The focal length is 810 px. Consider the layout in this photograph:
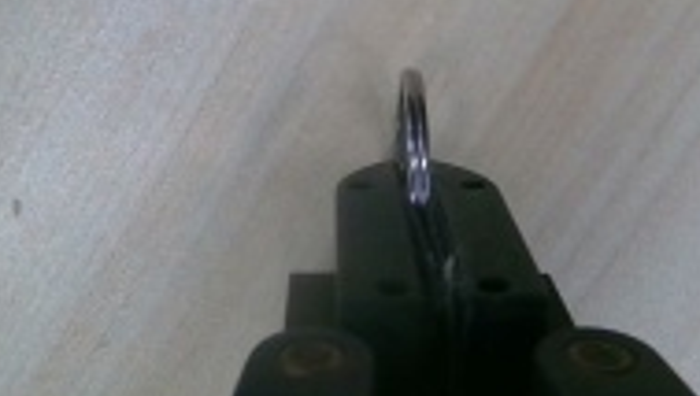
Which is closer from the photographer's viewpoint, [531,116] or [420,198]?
[420,198]

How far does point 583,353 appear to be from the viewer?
74mm

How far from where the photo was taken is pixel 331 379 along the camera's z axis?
0.069 m

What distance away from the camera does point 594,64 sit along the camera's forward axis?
0.396ft

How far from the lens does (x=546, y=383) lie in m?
0.071

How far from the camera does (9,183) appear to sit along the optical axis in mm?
118

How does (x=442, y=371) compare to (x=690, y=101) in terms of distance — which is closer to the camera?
(x=442, y=371)

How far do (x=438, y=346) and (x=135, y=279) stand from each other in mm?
58

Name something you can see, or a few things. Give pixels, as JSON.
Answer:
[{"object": "metal key ring", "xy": [409, 120]}]

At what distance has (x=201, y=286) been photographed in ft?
0.403

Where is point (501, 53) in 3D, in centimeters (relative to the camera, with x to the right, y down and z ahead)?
(2.2, -2.2, 12.0)

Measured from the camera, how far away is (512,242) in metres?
0.086

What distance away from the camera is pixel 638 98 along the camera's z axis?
0.400 feet

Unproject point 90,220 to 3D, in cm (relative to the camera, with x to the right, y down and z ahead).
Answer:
(-3.9, 0.3, 12.0)

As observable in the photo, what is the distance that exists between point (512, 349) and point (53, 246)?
74 millimetres

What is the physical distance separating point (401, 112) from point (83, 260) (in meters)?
0.053
